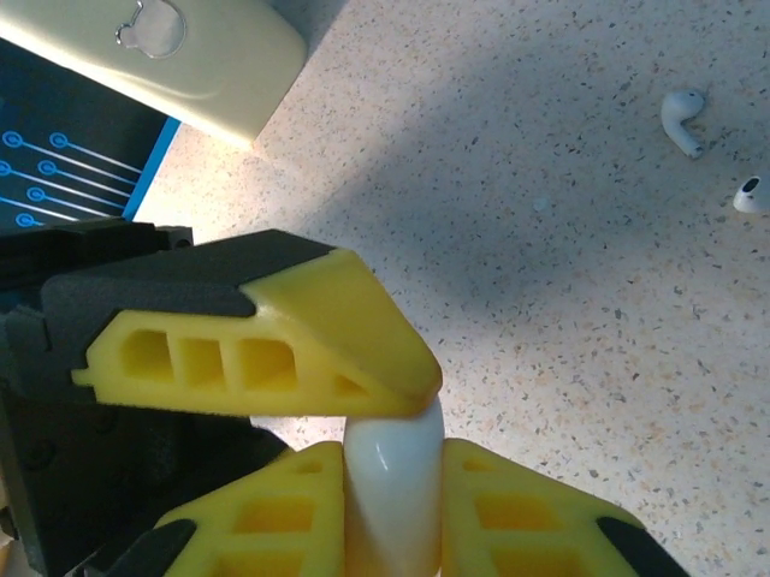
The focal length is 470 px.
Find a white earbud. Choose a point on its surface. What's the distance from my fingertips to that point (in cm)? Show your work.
Where the fingertips would meet: at (393, 468), depth: about 9.3 cm
White earbud: at (682, 105), depth: about 21.2 cm
Ahead = object depth - fingertip depth = 21.2 - 9.3 = 11.9 cm
Right of the fingertips: about 13.4 cm
Down from the fingertips: about -12.1 cm
Total distance = sqrt(ahead^2 + right^2 + down^2) = sqrt(11.9^2 + 13.4^2 + (-12.1)^2) = 21.6 cm
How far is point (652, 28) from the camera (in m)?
0.237
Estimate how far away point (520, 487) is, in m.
0.071
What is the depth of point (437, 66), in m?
0.321
